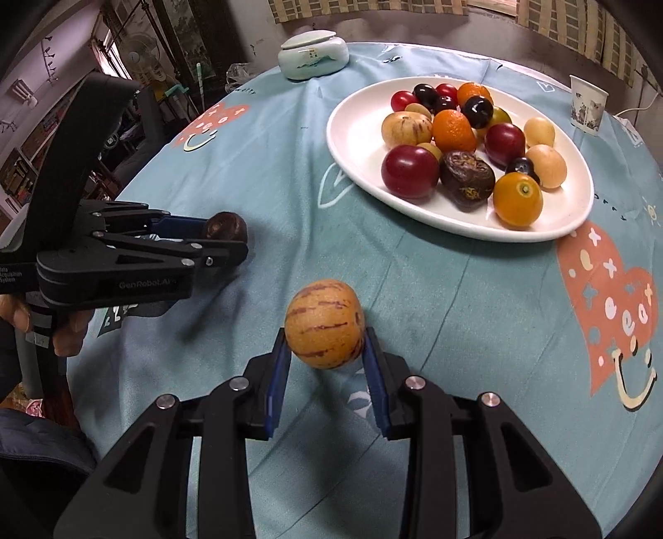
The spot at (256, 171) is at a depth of 245 millimeters.
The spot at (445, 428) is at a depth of 54 millimeters.
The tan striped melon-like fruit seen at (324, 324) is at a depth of 97 millimeters.
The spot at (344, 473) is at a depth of 105 millimeters.
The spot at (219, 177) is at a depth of 255 millimeters.
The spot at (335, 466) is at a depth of 108 millimeters.
